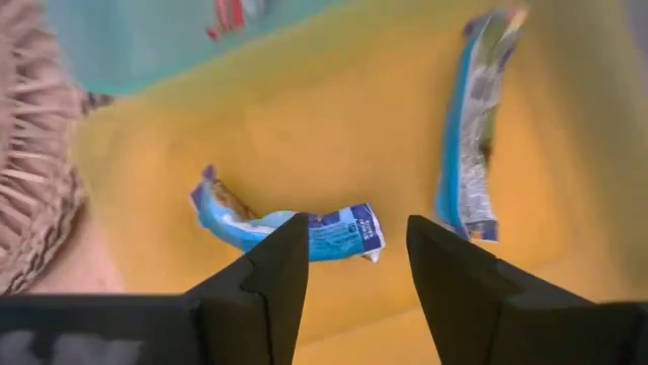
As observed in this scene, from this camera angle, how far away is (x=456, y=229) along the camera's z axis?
0.185 m

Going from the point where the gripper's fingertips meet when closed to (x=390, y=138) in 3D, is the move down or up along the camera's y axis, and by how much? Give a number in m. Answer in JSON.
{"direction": "up", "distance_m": 0.046}

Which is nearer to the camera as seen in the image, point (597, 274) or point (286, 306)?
point (286, 306)

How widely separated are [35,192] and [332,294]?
216 mm

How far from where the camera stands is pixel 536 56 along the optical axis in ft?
0.590

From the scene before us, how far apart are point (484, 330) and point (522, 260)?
16.4 cm

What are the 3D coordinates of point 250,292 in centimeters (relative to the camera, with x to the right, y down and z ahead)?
(-1.3, 2.0, 6.0)

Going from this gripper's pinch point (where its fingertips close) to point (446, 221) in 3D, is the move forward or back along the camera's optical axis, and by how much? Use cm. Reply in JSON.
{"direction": "forward", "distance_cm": 8.5}

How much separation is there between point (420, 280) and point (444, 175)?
0.372 feet

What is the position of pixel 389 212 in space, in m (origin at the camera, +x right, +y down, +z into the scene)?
(0.042, 0.020, 0.209)

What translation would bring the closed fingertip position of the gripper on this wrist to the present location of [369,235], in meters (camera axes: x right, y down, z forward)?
(0.016, 0.013, 0.082)

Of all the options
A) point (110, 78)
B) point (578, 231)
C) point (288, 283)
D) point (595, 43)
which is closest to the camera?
point (288, 283)

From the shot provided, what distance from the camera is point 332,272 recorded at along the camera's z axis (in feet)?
0.701

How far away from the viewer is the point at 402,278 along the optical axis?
0.686ft

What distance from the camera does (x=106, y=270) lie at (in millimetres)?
229

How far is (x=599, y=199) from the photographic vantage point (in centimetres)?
17.5

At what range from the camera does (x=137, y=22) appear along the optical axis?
0.711 ft

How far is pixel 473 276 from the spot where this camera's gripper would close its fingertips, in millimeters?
46

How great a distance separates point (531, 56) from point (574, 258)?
12.2cm

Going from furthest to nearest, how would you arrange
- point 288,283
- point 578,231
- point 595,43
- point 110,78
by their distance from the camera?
1. point 110,78
2. point 578,231
3. point 595,43
4. point 288,283

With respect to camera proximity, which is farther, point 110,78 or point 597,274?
point 110,78

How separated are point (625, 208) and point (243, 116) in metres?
0.218

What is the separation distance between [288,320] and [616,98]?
0.622 feet

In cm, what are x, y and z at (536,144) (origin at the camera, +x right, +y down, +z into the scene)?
(12.6, -2.2, 19.3)

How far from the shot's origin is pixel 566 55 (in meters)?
0.172

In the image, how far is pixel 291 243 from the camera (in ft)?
0.277

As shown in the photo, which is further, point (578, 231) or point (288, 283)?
point (578, 231)
